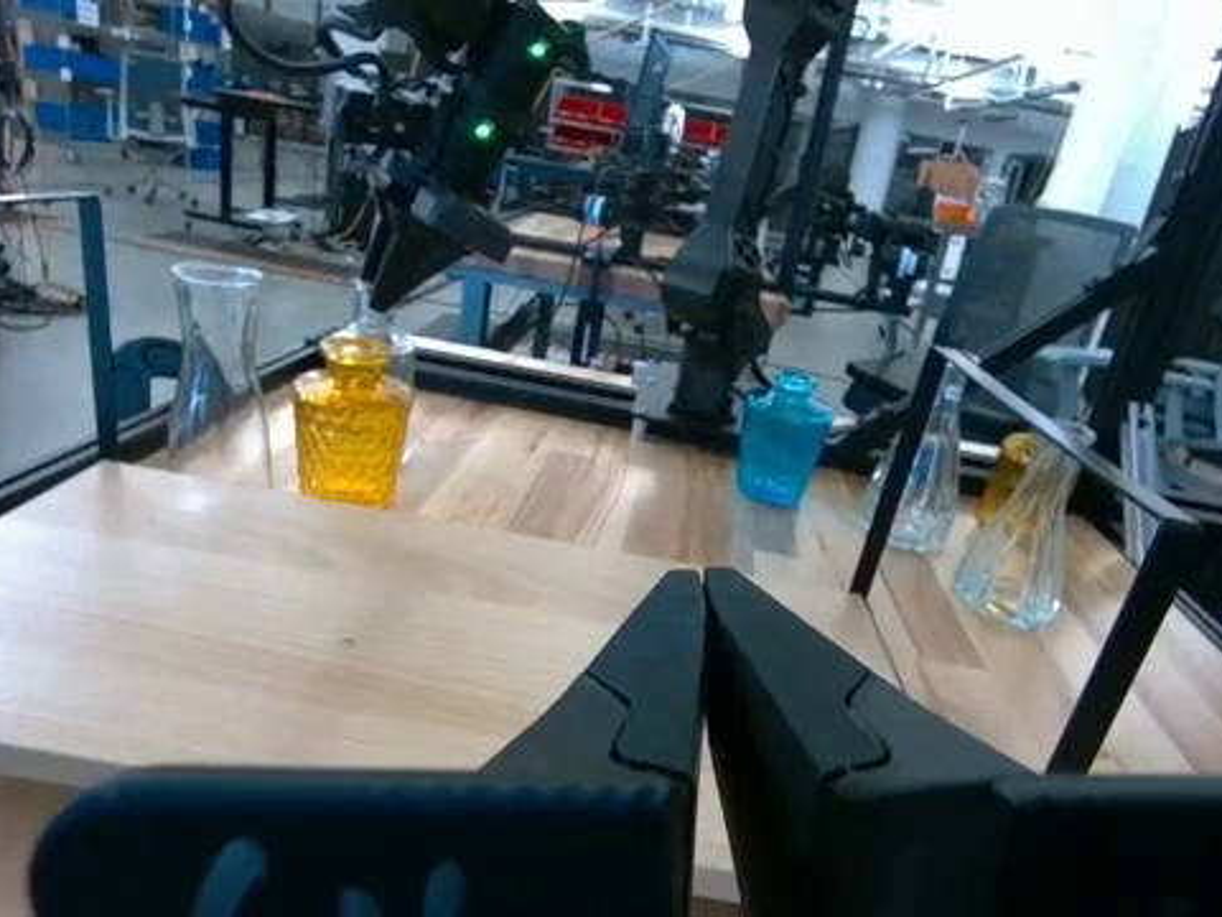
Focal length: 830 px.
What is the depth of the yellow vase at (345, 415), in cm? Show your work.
Real size ≈ 6.6 cm
Endpoints: (297, 408), (405, 424)
Size in pixels = √((405 − 297)² + (424 − 408)²) = 109 px
Depth = focal length × real size / size in pixels = 830 × 6.6 / 109 = 50.3 cm
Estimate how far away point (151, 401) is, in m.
0.64
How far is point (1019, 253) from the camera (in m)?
2.87
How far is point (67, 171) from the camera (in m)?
3.98
